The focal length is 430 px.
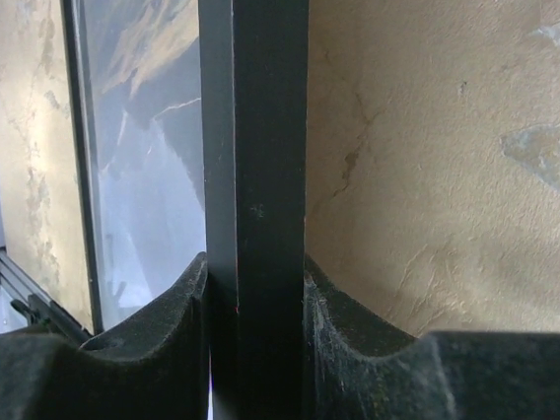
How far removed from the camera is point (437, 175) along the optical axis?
0.17 metres

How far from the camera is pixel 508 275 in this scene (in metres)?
0.16

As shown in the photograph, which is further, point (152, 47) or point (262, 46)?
point (152, 47)

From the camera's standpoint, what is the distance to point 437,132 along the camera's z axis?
0.566 feet

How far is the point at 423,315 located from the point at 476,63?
0.342ft

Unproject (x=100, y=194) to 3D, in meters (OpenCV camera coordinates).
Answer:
(-0.166, -0.014, 0.387)

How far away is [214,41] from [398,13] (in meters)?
0.10

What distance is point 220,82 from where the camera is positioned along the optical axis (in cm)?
10.5

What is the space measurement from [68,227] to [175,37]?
0.29 metres

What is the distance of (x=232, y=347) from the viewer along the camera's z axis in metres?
0.11

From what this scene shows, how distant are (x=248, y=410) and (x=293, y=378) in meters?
0.01

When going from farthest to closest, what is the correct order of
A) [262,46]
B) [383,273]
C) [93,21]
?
[93,21] > [383,273] > [262,46]

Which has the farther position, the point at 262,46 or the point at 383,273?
the point at 383,273

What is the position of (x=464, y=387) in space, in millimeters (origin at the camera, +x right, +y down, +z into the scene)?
(14, 13, 32)

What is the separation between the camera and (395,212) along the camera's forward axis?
0.19 metres

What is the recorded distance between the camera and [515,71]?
151 mm

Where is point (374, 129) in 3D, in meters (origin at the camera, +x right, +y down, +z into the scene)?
(0.041, -0.035, 0.191)

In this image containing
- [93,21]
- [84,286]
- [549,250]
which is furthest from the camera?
[84,286]

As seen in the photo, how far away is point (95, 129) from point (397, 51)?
287mm

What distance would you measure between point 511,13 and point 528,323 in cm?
11.0

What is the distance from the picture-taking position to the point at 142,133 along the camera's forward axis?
1.049ft

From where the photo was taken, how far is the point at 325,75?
204 mm

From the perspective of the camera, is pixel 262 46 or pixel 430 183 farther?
pixel 430 183
